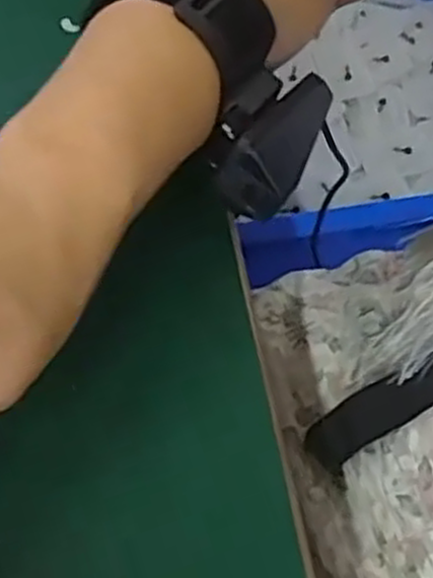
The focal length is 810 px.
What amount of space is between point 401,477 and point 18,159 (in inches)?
7.85

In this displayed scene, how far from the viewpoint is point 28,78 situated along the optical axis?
0.485 metres

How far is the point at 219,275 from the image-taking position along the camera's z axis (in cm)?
31.7

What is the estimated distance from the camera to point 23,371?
0.762 ft

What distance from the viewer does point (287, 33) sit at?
332 mm

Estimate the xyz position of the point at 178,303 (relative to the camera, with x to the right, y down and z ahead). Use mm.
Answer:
(-14, 6, 309)

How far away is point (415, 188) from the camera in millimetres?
690

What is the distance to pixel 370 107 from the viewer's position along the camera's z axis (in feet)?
2.377

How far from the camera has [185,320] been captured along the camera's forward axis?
310mm

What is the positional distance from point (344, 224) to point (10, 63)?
0.242 metres

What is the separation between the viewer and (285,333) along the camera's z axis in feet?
1.448

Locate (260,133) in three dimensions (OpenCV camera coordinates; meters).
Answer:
(0.017, -0.059, 0.307)

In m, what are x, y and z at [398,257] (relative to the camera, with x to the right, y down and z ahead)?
(0.106, -0.019, 0.471)

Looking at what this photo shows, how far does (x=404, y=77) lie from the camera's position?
75.1cm
